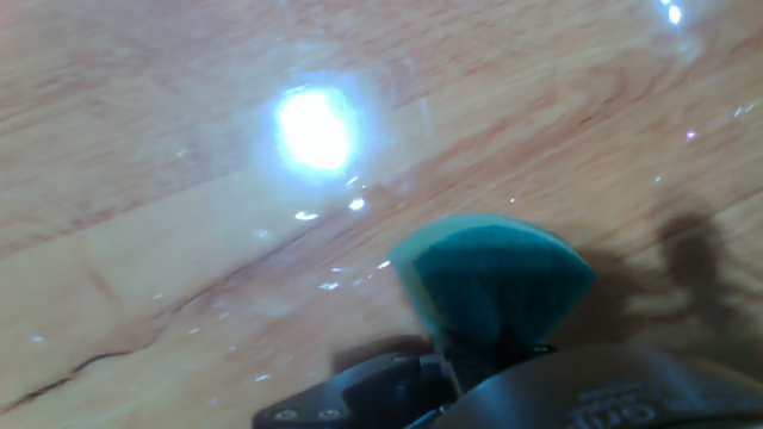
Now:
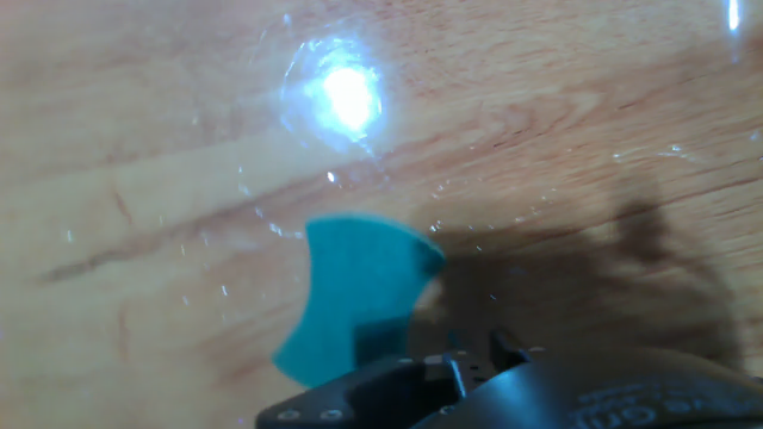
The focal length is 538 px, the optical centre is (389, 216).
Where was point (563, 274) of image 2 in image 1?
[696, 275]
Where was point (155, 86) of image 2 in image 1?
[123, 118]
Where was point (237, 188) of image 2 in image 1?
[253, 235]
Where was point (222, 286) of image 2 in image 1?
[254, 369]
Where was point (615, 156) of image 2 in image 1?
[738, 113]
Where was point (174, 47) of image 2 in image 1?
[141, 62]
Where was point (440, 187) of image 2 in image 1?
[520, 188]
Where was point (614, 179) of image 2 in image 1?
[740, 140]
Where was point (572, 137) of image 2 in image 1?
[679, 95]
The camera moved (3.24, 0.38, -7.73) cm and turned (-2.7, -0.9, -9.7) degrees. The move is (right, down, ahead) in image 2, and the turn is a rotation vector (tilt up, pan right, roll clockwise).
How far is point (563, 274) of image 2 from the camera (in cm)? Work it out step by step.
Match in image 1: (696, 275)
Lens distortion: small
With the camera's turn undone = (696, 275) rotated by (2.7, 0.9, 9.7) degrees = (693, 302)
Shift in x = 693 − 563 = 130 px
Pixels from centre = 693 − 389 = 304 px
Depth = (focal length × move right − pixels from centre × move ahead) / shift = (538 × 3.24 − 304 × (-7.73)) / 130 = (1743.12 − (-2349.92)) / 130 = 4093.04 / 130 = 31.5 cm
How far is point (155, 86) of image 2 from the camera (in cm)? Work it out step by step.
Match in image 1: (123, 118)
Lens distortion: small
With the camera's turn undone = (123, 118) rotated by (2.7, 0.9, 9.7) degrees = (153, 49)
Shift in y = 49 − 86 = -37 px
Pixels from centre = 49 − 216 = -167 px
Depth = (focal length × move down − pixels from centre × move ahead) / shift = (538 × 0.38 − (-167) × (-7.73)) / (-37) = (204.44 − 1290.91) / (-37) = -1086.47 / (-37) = 29.4 cm
